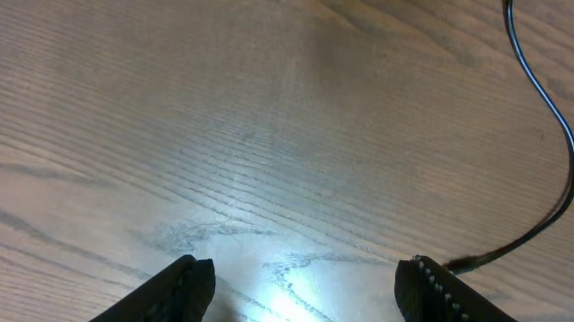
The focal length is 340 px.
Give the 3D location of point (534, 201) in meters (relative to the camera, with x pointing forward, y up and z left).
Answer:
(0.280, -0.036, -0.217)

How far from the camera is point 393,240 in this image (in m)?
0.290

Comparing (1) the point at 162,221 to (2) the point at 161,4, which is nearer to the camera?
(2) the point at 161,4

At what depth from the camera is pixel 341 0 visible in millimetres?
260

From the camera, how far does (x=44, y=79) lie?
0.911 feet

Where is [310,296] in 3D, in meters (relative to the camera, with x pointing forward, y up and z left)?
(0.301, -0.122, -0.022)

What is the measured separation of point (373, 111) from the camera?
0.273m

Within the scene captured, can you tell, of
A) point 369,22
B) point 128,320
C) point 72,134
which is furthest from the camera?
point 72,134

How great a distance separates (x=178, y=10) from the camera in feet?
0.872

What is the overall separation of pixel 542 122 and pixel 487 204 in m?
0.083

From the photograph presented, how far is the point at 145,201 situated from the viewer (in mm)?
291

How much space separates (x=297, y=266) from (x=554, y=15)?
298 mm

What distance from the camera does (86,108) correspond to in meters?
0.280

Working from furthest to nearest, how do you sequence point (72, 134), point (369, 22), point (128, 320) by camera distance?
1. point (72, 134)
2. point (369, 22)
3. point (128, 320)

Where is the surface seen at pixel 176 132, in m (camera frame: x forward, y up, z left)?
(0.281, 0.023, 0.090)

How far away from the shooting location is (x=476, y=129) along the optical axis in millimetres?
272

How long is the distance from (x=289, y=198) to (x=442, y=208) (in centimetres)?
13.3

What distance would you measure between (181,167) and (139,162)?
3.5cm

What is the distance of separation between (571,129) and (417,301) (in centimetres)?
28.0

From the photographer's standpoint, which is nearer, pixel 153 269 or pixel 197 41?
pixel 197 41

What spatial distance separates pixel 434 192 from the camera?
0.925ft

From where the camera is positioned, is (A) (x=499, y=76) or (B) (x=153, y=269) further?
(B) (x=153, y=269)

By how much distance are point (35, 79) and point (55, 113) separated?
0.029 meters
